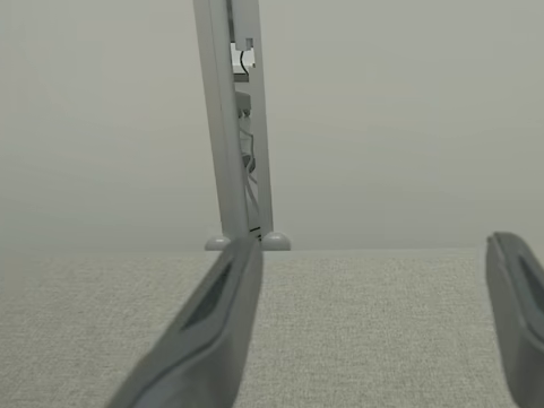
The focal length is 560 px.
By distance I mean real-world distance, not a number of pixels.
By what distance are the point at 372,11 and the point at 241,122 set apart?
216 mm

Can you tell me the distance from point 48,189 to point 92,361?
49.2 cm

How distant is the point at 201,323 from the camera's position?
8.8cm

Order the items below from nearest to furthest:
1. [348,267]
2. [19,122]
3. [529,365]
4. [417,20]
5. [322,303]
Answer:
[529,365]
[322,303]
[348,267]
[417,20]
[19,122]

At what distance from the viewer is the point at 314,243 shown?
2.556ft

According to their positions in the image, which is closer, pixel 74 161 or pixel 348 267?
pixel 348 267

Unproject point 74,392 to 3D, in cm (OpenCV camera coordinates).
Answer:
(-10.3, 10.0, 31.5)

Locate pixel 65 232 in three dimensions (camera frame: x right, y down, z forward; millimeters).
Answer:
(-274, 38, 806)

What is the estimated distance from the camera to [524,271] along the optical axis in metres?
0.09

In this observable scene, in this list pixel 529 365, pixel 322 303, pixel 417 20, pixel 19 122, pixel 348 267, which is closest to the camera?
pixel 529 365

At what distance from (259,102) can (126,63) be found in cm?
16.4

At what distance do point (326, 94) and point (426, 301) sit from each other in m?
0.38

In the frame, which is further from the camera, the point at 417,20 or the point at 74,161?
the point at 74,161

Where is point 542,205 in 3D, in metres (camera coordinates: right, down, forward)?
(0.365, 0.001, 0.709)

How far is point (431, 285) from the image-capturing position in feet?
1.32

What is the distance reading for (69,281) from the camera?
1.456 ft

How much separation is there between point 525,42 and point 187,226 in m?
0.50

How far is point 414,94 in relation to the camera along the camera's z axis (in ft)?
2.23

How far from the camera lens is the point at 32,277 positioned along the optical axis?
17.97 inches

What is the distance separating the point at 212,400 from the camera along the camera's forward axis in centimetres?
8.3

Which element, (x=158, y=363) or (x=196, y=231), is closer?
(x=158, y=363)

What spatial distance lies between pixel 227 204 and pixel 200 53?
0.651ft

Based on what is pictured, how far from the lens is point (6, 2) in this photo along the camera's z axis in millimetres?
698
